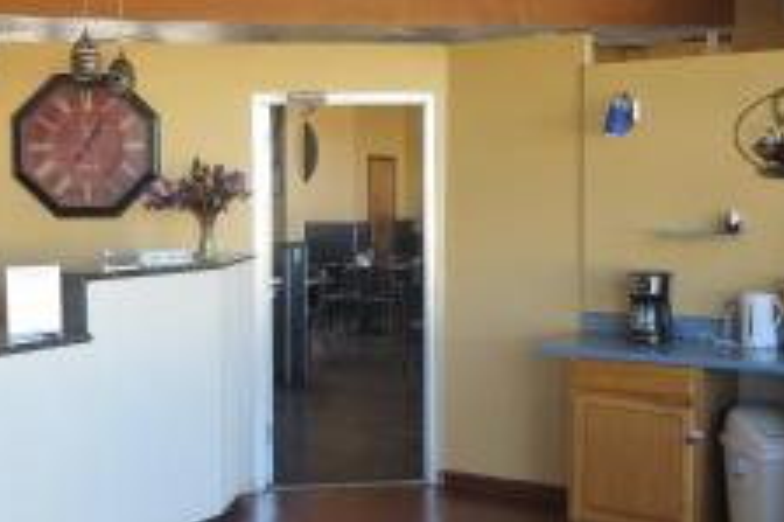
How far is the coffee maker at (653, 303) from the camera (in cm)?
503.9
